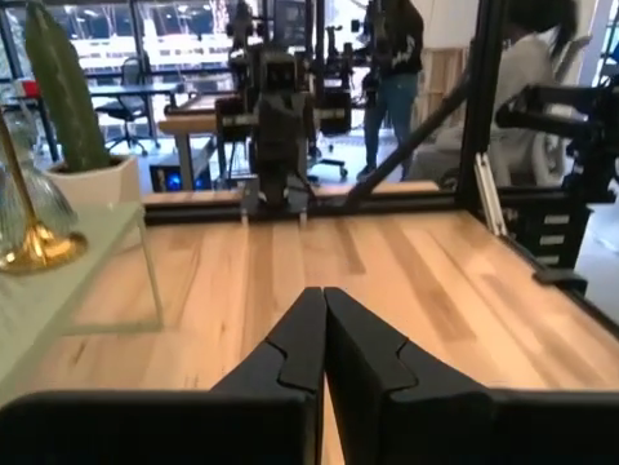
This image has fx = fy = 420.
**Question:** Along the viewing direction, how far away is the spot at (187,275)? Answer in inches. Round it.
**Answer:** 24 inches

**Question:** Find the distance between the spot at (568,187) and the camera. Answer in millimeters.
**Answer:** 854 millimeters

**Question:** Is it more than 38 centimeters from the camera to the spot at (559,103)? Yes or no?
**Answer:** yes

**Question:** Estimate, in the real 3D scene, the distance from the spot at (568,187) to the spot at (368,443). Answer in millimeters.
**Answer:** 941 millimeters

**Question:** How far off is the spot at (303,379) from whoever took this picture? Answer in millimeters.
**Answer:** 61 millimeters

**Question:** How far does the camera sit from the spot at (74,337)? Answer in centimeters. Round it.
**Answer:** 48 centimeters

